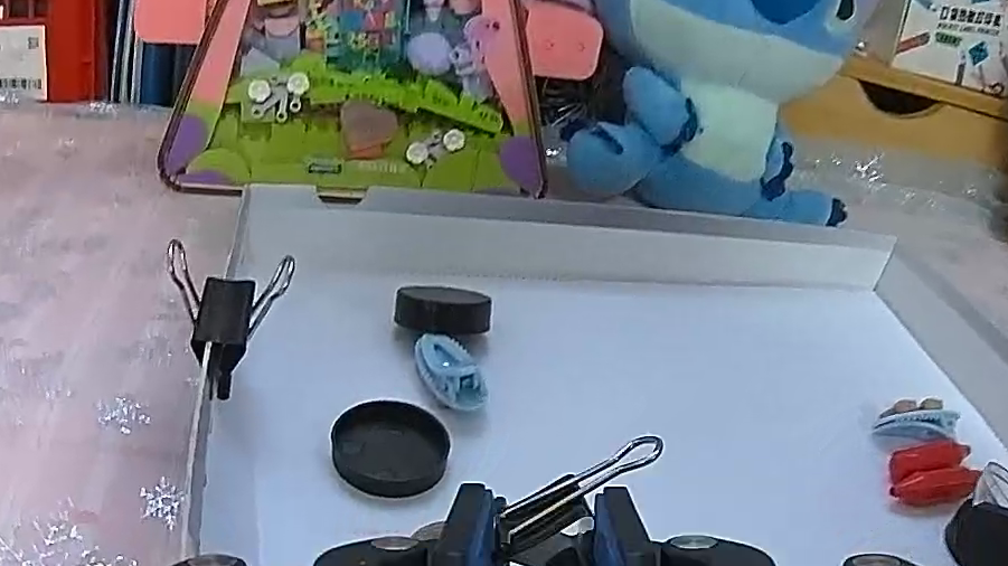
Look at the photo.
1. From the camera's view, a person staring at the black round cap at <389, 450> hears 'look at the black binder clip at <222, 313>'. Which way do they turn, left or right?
left
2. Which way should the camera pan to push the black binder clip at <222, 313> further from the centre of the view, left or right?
right
